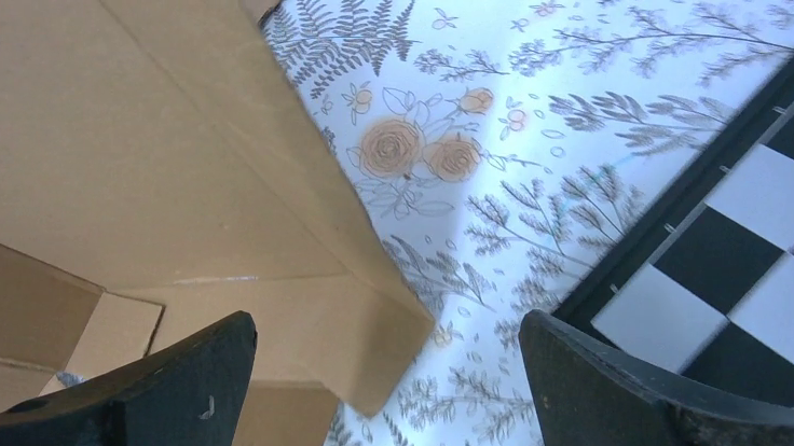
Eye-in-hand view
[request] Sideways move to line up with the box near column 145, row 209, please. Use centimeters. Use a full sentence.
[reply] The left/right displacement of the box near column 145, row 209 relative to the tool tip is 10.9 centimeters to the left.
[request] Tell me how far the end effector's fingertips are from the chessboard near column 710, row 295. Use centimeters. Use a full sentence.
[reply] The separation between the fingertips and the chessboard near column 710, row 295 measures 13.6 centimeters.
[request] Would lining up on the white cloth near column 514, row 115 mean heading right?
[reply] yes
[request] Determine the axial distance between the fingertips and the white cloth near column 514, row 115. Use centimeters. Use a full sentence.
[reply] For the fingertips to be even with the white cloth near column 514, row 115, the arm must advance 14.9 centimeters.
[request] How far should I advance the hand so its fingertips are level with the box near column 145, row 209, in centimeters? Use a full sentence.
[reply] The forward offset of the box near column 145, row 209 from the gripper's fingertips along the gripper's axis is 7.0 centimeters.
